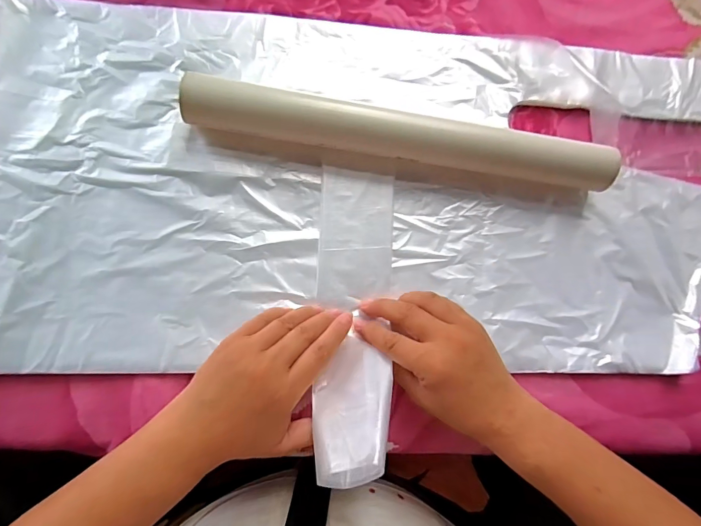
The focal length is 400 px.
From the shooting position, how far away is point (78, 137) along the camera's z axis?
324mm

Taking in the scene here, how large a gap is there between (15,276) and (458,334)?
0.335 m

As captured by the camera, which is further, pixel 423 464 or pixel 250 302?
pixel 423 464

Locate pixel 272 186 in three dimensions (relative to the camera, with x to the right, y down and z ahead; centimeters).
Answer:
(-6.6, -6.4, 33.7)

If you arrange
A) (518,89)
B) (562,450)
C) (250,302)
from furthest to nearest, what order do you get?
(518,89) > (250,302) > (562,450)

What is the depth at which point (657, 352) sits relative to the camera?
13.64 inches

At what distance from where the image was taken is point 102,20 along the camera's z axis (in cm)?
33.6

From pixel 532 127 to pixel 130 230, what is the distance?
1.201 feet

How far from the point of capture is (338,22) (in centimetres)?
36.1

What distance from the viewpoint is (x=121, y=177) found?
1.063 feet

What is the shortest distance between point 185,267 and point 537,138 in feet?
1.009

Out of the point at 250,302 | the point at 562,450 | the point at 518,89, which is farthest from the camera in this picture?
the point at 518,89

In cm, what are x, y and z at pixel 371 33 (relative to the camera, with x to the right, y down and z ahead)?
(1.9, -20.7, 36.0)

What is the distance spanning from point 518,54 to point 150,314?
1.291ft

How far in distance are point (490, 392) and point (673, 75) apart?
14.22 inches

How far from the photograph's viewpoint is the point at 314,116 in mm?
318

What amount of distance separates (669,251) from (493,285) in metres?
0.168

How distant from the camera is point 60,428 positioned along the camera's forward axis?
12.00 inches

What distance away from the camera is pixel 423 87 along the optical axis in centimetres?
36.1

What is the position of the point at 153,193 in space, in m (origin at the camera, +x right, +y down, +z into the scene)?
(-0.162, -0.057, 0.326)

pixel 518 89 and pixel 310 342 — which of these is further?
pixel 518 89

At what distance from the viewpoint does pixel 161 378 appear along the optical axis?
0.311 m

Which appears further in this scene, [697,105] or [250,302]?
[697,105]
